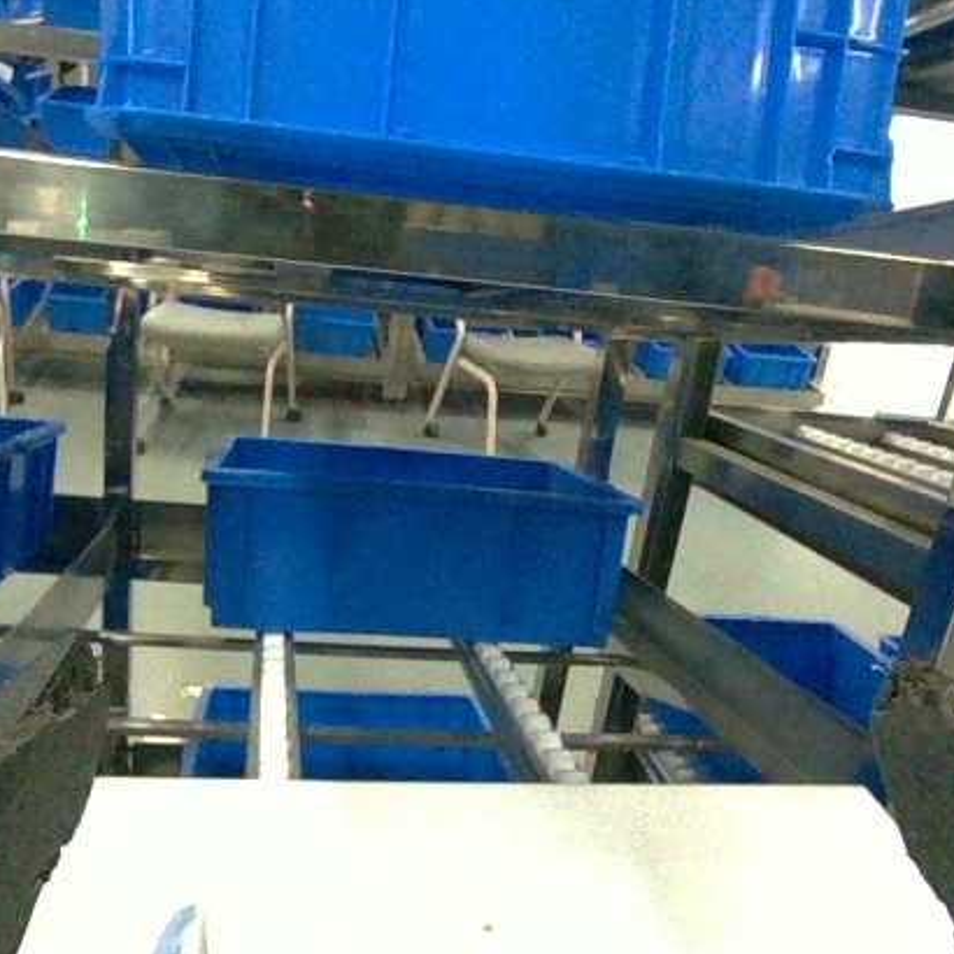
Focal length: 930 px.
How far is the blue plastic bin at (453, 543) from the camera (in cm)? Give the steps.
Physical span: about 45.3 cm
Endpoints: (207, 531), (621, 552)
Span in pixels = sqrt((621 - 207)^2 + (552 - 531)^2) = 415 px
Depth = focal length * physical span / span in pixels = 930 * 45.3 / 415 = 101.5 cm
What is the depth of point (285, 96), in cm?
43.9
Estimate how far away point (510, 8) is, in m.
0.447
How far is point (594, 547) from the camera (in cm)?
103.6
